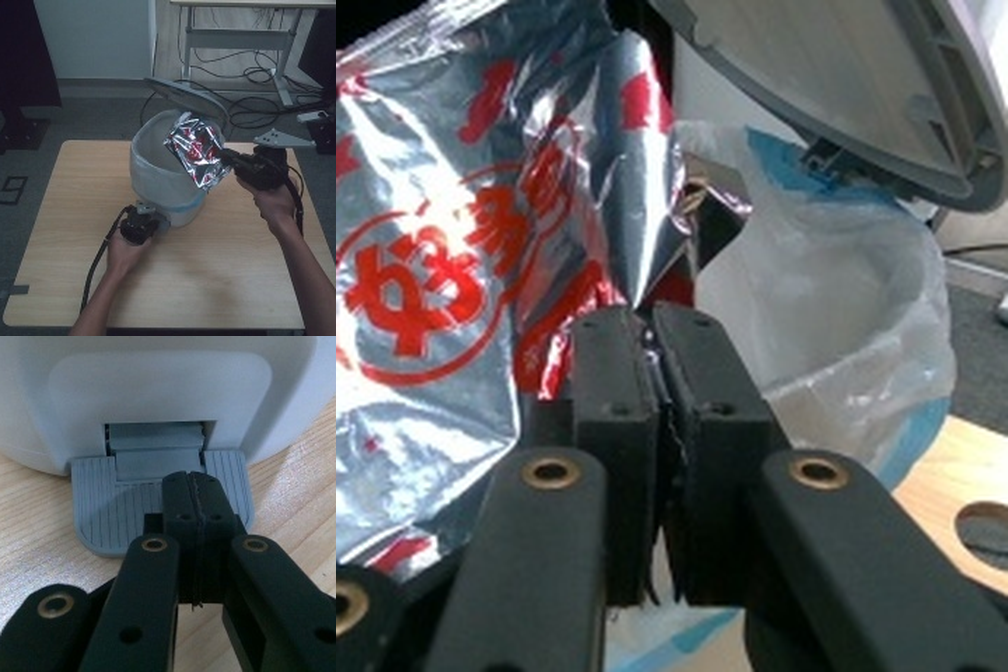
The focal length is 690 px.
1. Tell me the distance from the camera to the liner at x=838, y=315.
about 27.5 cm
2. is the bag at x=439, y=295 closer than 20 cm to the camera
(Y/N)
Y
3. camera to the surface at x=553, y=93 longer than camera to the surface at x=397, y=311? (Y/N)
Y
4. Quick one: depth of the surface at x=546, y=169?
about 14.6 cm
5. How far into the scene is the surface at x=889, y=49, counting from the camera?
about 17.8 cm
